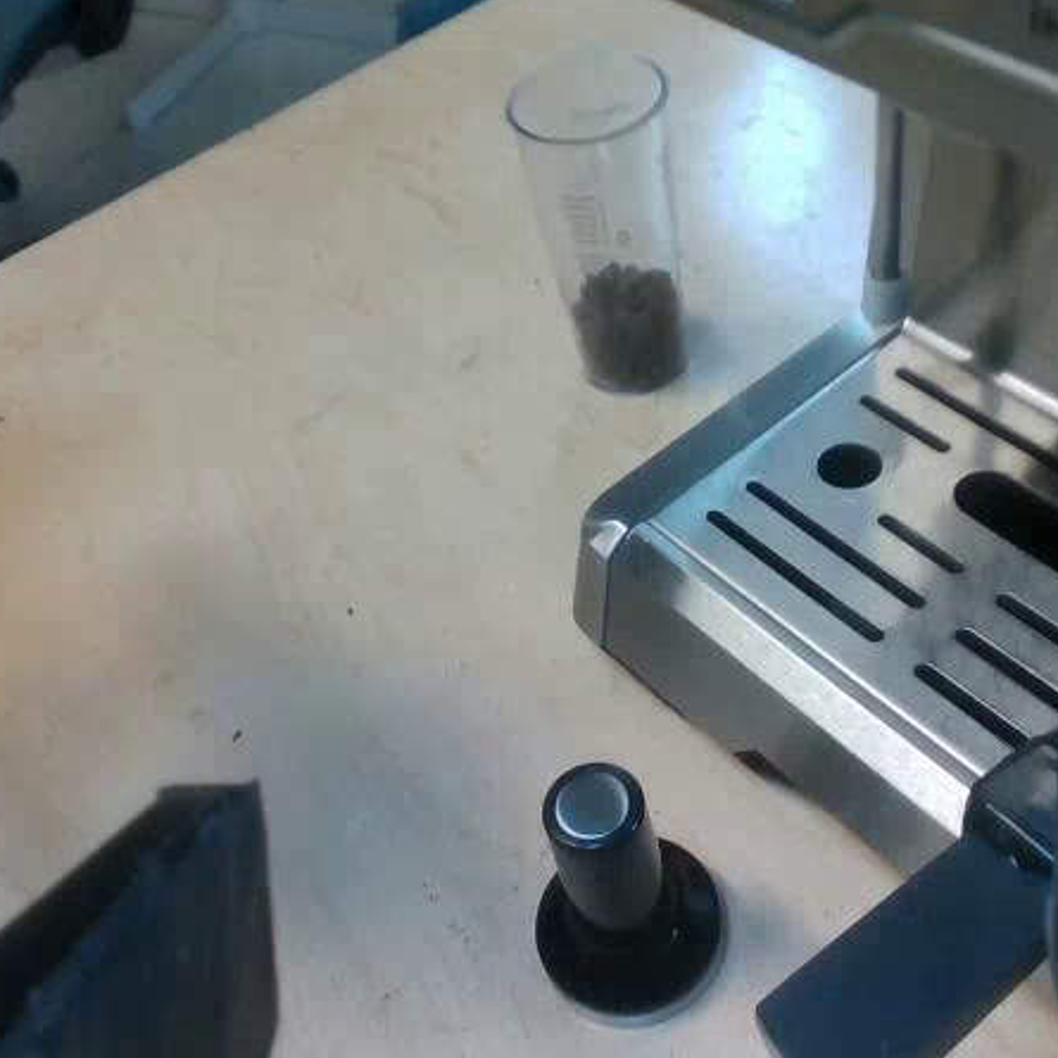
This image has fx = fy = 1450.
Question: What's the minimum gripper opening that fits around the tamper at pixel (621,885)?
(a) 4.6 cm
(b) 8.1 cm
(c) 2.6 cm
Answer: a

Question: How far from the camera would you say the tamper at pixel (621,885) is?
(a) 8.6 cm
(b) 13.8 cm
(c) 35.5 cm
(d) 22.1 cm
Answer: c

